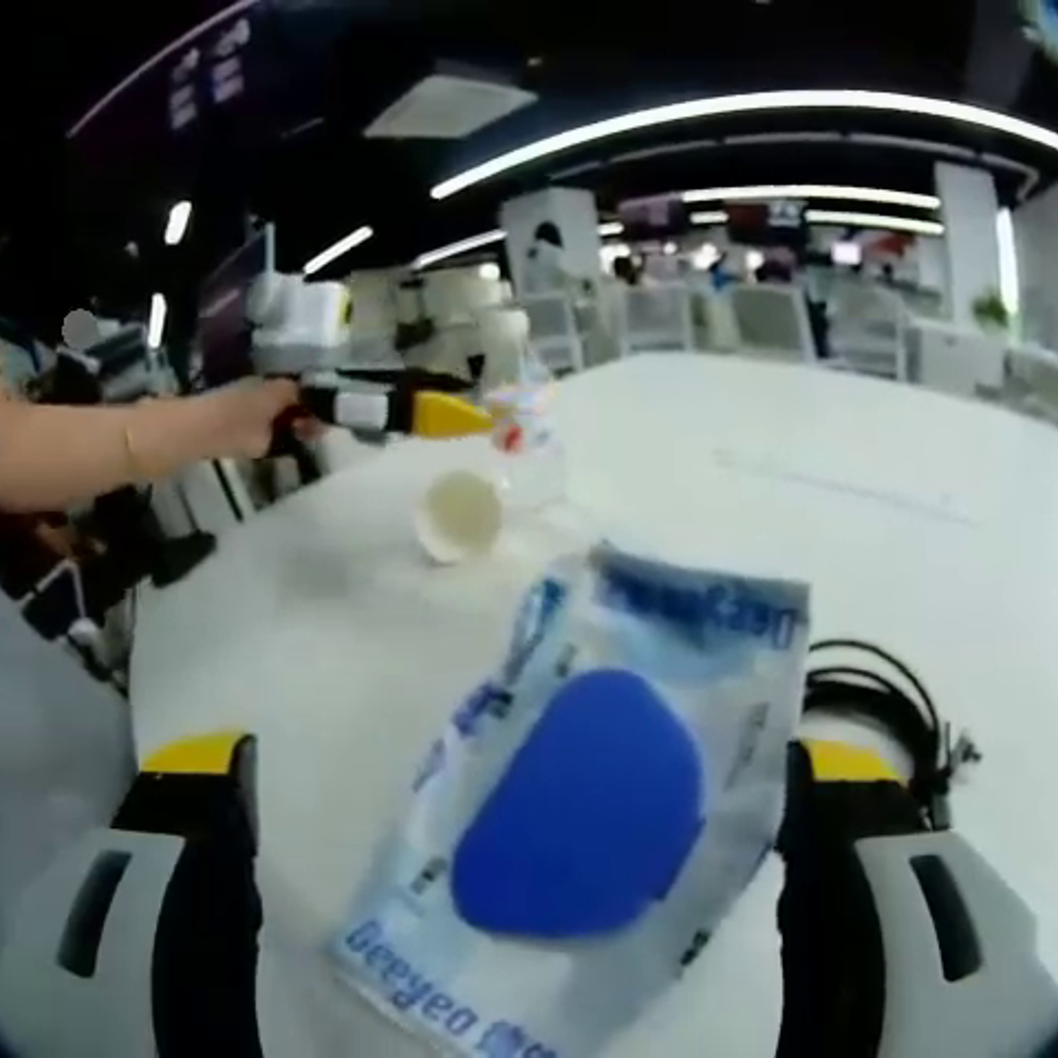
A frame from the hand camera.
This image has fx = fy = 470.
The white paper cup at (459, 512) is approximately 2.7 inches in width.
The z-distance from the camera to the wipes packet at (591, 816) is 5.3 inches.
